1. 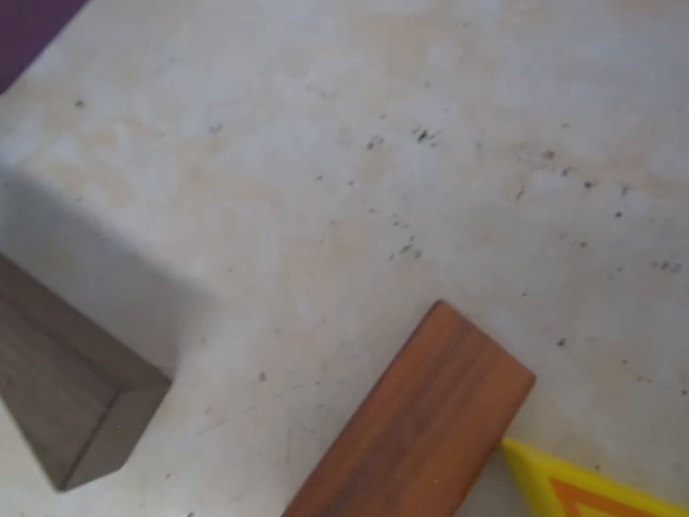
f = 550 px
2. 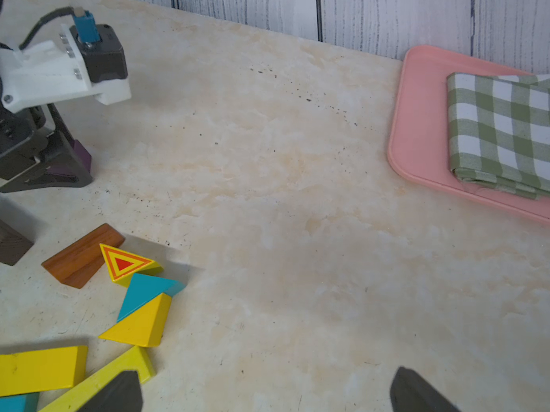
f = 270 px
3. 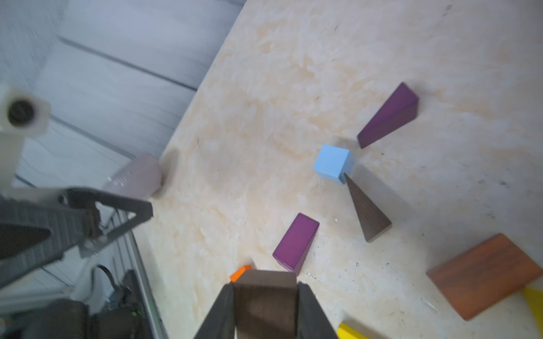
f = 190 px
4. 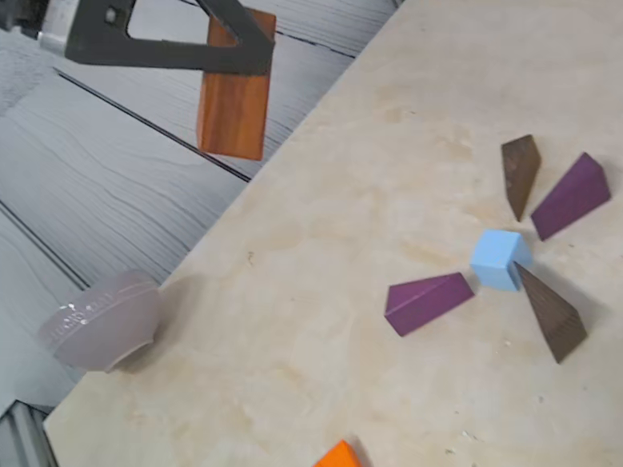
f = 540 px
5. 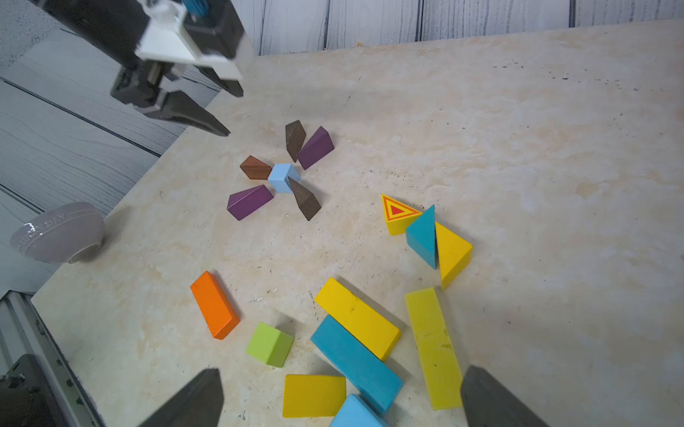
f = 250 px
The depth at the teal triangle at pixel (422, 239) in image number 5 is 24.4 centimetres.
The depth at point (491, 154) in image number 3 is 15.6 centimetres.
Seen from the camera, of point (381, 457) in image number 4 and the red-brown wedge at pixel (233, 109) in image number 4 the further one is point (381, 457) in image number 4.
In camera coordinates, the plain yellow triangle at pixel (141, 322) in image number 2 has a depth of 21.1 centimetres.
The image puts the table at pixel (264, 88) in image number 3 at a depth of 33.2 centimetres.
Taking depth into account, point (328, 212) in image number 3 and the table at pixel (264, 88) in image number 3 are 22.9 centimetres apart.
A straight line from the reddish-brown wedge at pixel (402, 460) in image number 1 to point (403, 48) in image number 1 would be 9.3 centimetres long.
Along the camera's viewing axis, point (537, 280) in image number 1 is 13.6 centimetres out.
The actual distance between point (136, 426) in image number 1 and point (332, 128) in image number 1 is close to 8.4 centimetres.
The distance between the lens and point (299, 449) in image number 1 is 13.4 centimetres.
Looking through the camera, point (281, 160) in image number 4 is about 66.8 centimetres away.
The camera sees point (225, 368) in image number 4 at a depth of 49.8 centimetres.
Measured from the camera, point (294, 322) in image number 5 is 26.9 centimetres away.
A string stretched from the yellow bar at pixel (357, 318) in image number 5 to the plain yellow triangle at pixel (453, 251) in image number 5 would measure 10.6 centimetres.
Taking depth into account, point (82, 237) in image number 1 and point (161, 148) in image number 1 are 3.0 centimetres apart.
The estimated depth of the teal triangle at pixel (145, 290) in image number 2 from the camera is 22.0 centimetres.
